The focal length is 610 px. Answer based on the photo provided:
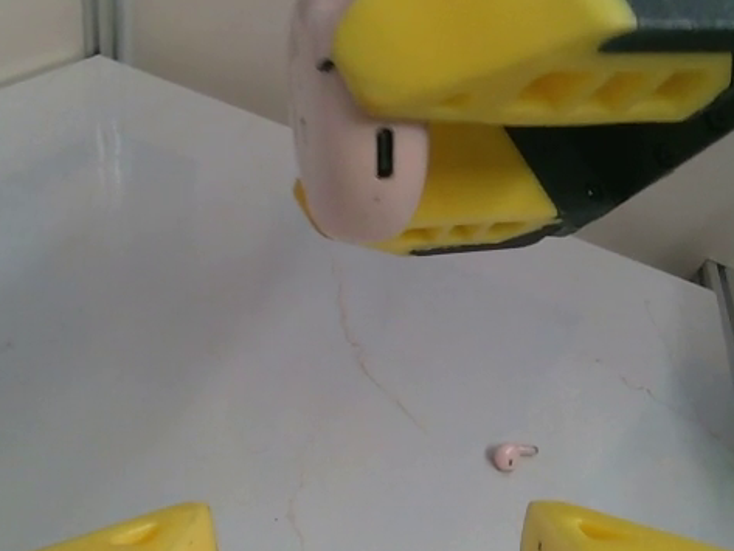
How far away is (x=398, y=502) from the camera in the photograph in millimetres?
328

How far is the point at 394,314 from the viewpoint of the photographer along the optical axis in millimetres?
455

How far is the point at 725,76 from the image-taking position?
0.337 ft

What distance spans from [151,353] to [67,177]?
0.693 feet

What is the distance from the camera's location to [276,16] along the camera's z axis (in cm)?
67.2

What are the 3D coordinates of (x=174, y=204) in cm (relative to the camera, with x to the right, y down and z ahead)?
(-15.8, -5.8, 50.2)

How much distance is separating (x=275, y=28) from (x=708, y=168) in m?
0.47

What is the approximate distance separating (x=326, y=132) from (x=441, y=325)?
0.37 meters

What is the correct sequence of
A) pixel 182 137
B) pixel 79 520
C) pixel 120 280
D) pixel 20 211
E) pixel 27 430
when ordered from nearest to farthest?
1. pixel 79 520
2. pixel 27 430
3. pixel 120 280
4. pixel 20 211
5. pixel 182 137

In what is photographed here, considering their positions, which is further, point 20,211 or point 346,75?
point 20,211

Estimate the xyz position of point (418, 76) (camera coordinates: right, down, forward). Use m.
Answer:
(0.008, -0.029, 0.091)

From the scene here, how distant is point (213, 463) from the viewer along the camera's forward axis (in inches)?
12.64

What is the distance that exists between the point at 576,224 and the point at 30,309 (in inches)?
13.42

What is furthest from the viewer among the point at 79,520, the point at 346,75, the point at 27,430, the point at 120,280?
the point at 120,280

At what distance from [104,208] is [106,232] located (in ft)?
0.10

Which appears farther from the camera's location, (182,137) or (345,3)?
(182,137)

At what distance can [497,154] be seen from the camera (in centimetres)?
15.9

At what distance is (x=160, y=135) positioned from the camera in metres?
0.58

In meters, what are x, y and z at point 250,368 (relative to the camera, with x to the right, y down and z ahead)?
(-0.073, 0.059, 0.380)

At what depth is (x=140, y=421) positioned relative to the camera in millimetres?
331

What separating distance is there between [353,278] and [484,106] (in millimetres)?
384

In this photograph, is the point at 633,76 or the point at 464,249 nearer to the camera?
the point at 633,76

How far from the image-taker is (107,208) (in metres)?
0.48
